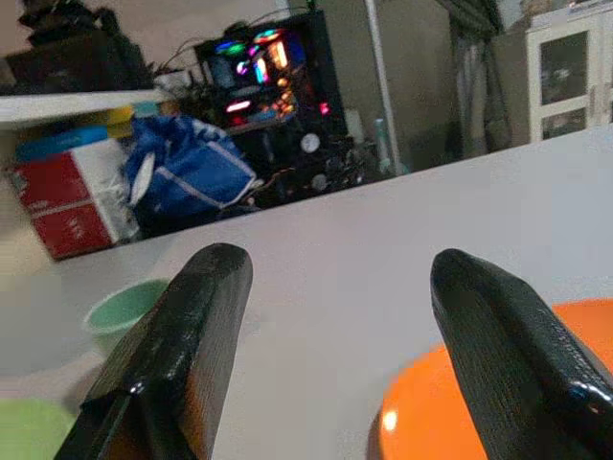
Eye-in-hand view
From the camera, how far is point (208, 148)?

34.5 in

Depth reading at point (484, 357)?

3.0 in

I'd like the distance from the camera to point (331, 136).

41.0 in

